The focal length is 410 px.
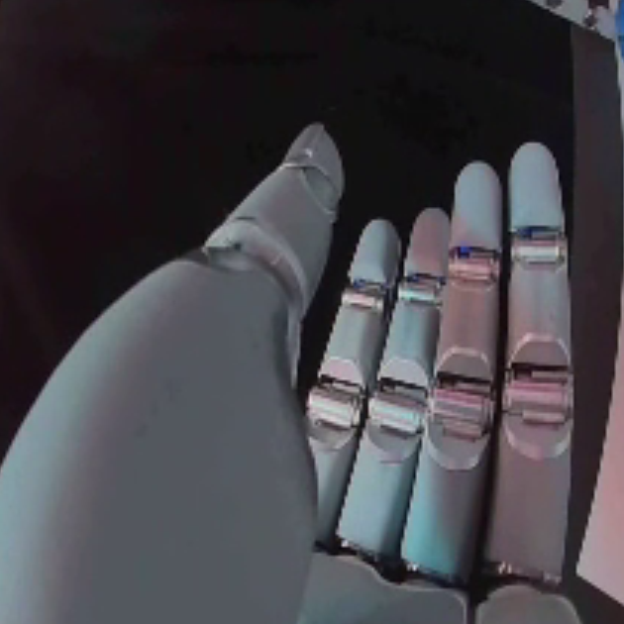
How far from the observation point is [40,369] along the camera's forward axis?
24.16 inches

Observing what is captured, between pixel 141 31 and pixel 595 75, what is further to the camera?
pixel 141 31

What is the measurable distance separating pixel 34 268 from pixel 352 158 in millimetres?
612

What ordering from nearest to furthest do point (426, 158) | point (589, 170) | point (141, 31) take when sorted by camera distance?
point (589, 170), point (426, 158), point (141, 31)

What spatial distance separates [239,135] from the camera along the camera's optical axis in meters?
0.614

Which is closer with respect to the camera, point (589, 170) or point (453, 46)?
point (589, 170)

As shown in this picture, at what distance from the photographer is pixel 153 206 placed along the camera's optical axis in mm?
624

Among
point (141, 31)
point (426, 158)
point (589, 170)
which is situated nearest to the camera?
point (589, 170)

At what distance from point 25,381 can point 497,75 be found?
2.975 ft

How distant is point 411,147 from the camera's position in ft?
1.823

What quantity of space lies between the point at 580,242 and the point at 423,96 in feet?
1.189

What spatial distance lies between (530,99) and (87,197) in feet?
2.494

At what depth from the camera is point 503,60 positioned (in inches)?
21.64

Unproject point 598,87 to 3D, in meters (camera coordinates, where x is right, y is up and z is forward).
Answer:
(0.250, 0.151, 0.281)

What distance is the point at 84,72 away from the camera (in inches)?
28.68

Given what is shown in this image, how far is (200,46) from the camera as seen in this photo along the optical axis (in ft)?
2.186

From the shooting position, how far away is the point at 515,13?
558 millimetres

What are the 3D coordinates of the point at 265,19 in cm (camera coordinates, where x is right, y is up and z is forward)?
(-7.2, 41.9, 64.6)

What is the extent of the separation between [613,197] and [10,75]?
1238mm

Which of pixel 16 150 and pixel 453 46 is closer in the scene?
pixel 453 46

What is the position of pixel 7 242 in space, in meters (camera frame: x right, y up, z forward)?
(-0.640, 0.122, 0.690)

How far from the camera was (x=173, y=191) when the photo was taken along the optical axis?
620mm

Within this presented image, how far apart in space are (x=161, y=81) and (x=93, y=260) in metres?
0.296
